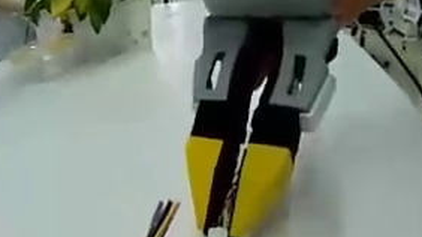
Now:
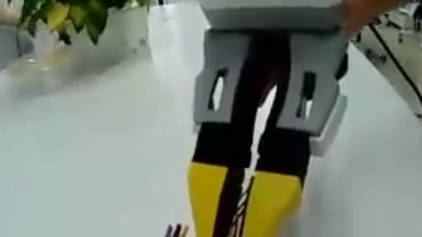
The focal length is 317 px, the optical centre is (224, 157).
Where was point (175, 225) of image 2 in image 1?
[166, 201]
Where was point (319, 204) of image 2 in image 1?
[315, 187]
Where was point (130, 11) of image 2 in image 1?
[134, 2]
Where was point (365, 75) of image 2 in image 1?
[367, 71]
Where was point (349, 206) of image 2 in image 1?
[346, 190]
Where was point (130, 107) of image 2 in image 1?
[130, 93]
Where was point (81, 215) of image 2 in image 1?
[72, 192]
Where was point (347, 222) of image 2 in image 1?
[344, 205]
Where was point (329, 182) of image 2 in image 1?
[327, 166]
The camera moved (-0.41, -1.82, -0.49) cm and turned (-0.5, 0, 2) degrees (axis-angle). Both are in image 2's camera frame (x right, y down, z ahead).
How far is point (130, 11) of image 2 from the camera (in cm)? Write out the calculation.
In image 1: (134, 2)
Lens distortion: too large to triangulate
Depth: about 60.8 cm
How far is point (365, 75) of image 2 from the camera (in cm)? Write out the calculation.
In image 1: (367, 71)
Lens distortion: too large to triangulate
Depth: about 44.9 cm
